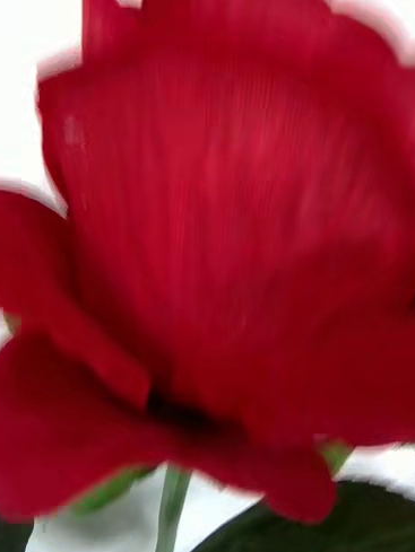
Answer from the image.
[INFO] distance from camera to the surface at <44, 527>: 0.115 m
[INFO] depth reading for the surface at <54, 49>: 0.095 m
[INFO] measured depth of the surface at <117, 517>: 0.113 m
[INFO] the surface at <67, 53> depth estimate: 0.094 m
[INFO] measured depth of the surface at <231, 500>: 0.114 m
[INFO] Distance (the surface at <92, 525>, the surface at <44, 527>): 0.012 m
